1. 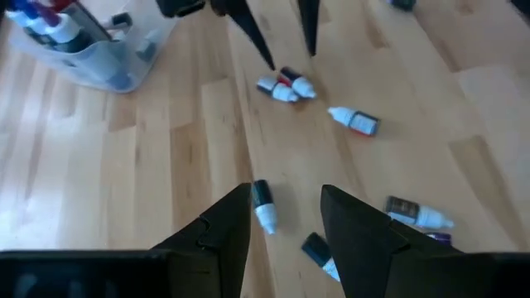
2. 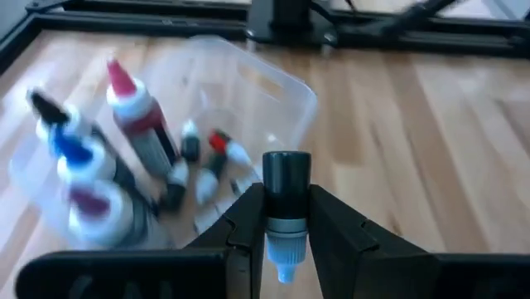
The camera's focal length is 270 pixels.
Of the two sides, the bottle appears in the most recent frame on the left.
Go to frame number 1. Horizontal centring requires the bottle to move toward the left.
